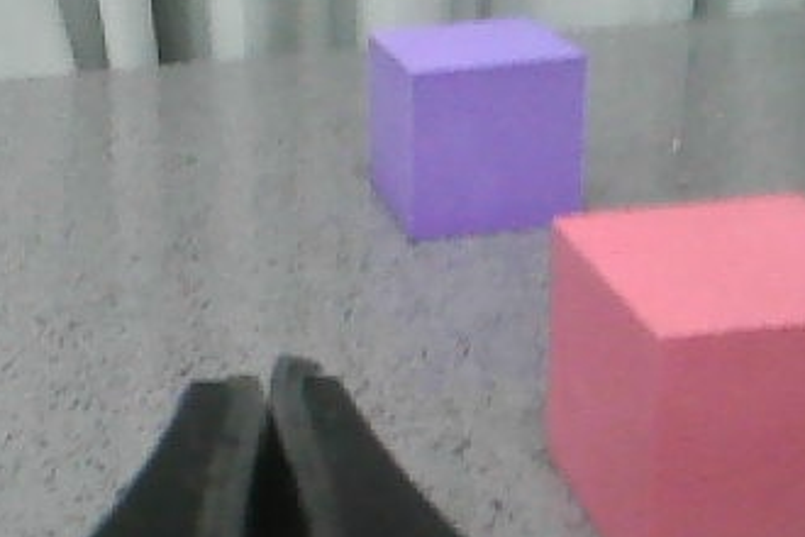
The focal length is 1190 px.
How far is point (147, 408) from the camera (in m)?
0.319
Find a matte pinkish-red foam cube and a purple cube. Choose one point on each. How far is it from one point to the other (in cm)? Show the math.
Matte pinkish-red foam cube: pixel (754, 367), depth ≈ 22.4 cm
Purple cube: pixel (479, 101), depth ≈ 39.8 cm
Offset in the image plane ≈ 6.4 cm
Depth offset = 39.8 - 22.4 = 17.4 cm
Straight-line distance = √(offset in the image plane² + depth offset²) = √(6.4² + 17.4²) = 18.5 cm
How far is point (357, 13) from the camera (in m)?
0.683
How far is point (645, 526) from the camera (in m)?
0.235
